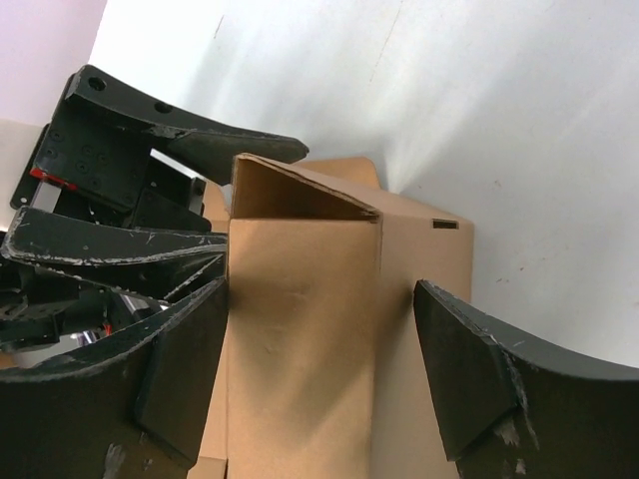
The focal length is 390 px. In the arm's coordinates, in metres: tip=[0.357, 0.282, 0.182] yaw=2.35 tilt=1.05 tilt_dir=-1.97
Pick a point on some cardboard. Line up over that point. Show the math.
Cardboard: pixel (329, 401)
Going straight down, the gripper lands at: (320, 286)
Gap right in the picture ≈ 0.013 m
Gap up in the picture ≈ -0.037 m
Picture right, in the arm's axes = (cos(yaw), sin(yaw)) = (cos(2.35), sin(2.35)) = (-0.703, 0.711)
Picture up, in the arm's axes = (-sin(yaw), cos(yaw)) = (-0.711, -0.703)
Move = gap right · picture right + gap up · picture up = 0.013 · (-0.703, 0.711) + (-0.037) · (-0.711, -0.703) = (0.017, 0.035) m
Target = tip + move = (0.357, 0.282) + (0.017, 0.035) = (0.374, 0.317) m
Length of the move = √(0.017² + 0.035²) = 0.039 m
Lined up before moving (within 0.02 m)? 0.039 ≥ 0.02, so no
